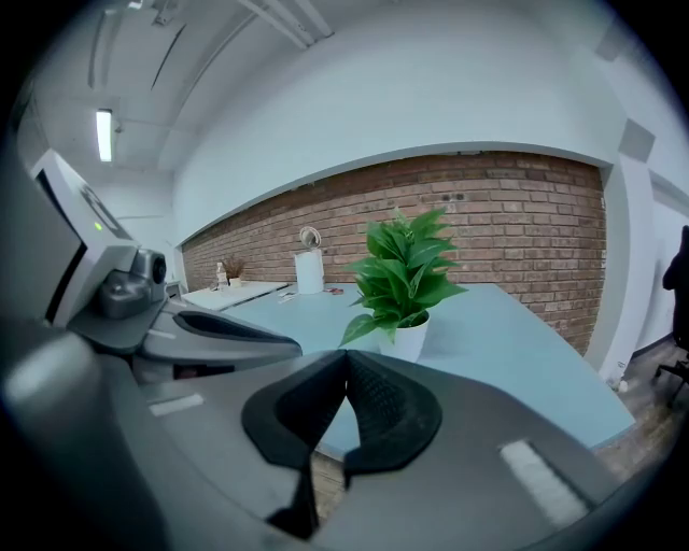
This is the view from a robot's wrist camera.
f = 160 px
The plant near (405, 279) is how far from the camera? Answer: 0.198 metres
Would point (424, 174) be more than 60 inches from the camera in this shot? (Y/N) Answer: N
